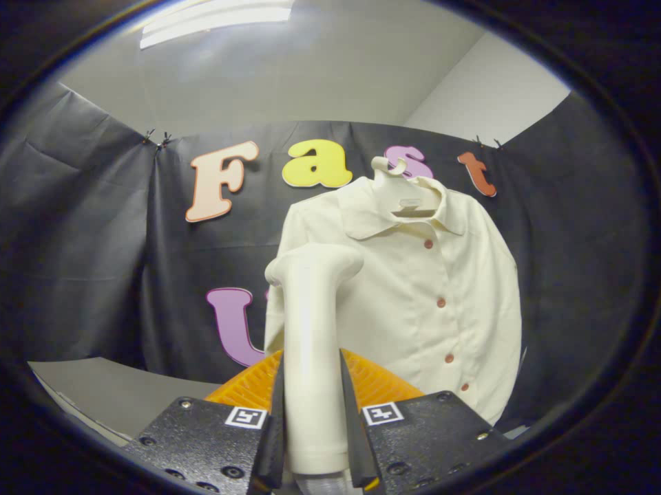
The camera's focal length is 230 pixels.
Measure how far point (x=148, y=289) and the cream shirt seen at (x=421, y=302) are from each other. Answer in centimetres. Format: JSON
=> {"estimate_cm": 70.7}
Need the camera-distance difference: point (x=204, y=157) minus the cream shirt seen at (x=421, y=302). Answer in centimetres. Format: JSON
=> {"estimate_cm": 40.8}
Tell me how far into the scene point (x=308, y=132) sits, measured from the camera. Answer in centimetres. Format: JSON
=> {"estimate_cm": 81.1}
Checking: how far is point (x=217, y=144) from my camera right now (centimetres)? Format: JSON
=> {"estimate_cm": 73.6}
